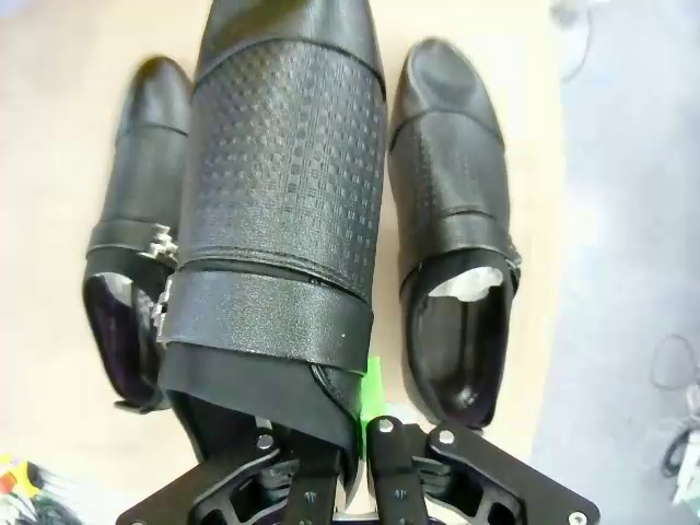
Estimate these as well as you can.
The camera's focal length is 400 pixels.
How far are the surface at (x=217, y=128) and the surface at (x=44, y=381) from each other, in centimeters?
43.3 centimeters.
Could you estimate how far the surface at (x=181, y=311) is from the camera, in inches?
3.9 inches.
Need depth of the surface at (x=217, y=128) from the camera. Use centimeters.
10.4 centimeters.
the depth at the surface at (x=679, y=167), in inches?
43.1 inches.
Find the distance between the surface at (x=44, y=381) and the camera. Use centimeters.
34.9 centimeters.
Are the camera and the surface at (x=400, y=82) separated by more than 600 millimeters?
No.
